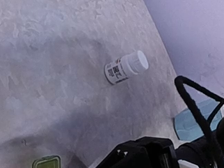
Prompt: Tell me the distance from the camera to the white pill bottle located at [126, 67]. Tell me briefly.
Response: 34.0 cm or so.

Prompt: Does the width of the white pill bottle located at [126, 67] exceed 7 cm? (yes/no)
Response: No

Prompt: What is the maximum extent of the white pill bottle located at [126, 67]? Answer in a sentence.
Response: It's 6.4 cm long.

